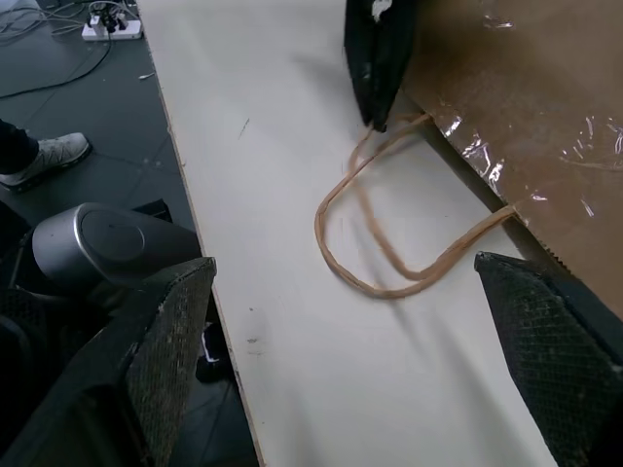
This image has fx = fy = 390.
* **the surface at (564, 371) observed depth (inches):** 3
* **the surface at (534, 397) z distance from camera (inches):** 3
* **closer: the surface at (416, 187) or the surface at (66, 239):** surface at (416, 187)
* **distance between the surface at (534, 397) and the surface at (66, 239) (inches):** 15
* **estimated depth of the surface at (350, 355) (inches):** 7
